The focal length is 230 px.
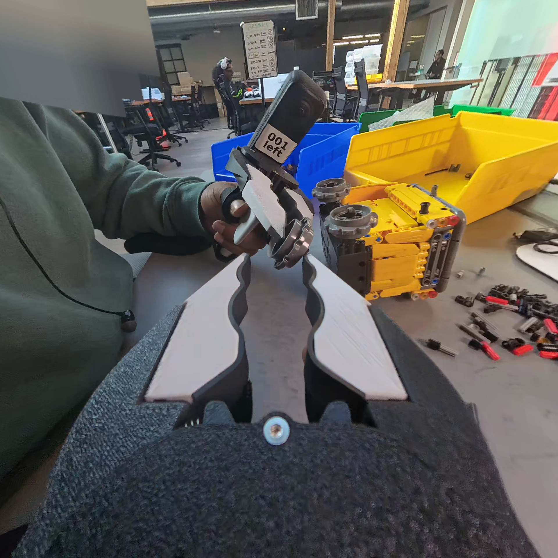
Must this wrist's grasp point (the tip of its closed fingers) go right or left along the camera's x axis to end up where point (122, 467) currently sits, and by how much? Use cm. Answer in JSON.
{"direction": "left", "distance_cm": 3.1}

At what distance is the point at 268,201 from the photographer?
7.10 inches

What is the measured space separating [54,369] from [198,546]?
0.607ft

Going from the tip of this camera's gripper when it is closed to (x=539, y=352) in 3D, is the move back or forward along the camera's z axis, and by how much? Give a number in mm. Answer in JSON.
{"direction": "forward", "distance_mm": 39}

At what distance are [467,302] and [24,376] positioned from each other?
0.36m

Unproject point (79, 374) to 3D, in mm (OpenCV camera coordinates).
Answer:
(-147, 70, 172)

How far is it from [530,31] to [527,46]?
164 millimetres

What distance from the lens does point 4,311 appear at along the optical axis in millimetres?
147

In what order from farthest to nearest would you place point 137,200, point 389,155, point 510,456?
point 389,155, point 137,200, point 510,456

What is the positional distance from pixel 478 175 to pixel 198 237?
36.9 centimetres

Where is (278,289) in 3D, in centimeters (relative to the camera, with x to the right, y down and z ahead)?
(0.0, 1.3, 27.7)

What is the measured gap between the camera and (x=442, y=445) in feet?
0.17

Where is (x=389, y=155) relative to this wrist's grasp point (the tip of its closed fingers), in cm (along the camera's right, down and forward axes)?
(21.3, -22.5, 30.1)

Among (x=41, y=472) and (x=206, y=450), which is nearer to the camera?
(x=206, y=450)

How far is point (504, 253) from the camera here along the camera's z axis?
295mm

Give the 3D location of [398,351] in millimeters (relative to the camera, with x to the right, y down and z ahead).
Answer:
(38, 23, 75)

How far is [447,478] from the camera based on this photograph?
0.05 metres

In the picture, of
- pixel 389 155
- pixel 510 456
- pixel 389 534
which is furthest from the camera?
pixel 389 155

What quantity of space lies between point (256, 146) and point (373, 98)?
4070 millimetres

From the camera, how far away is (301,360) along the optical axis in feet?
0.67

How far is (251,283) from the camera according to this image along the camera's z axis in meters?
0.29

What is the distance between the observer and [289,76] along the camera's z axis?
0.728 ft

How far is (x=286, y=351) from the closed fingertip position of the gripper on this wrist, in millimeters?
100

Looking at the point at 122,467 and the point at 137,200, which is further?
the point at 137,200

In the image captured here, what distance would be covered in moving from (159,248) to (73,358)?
216 mm

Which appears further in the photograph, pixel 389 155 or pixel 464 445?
pixel 389 155

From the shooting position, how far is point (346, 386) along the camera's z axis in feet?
0.21
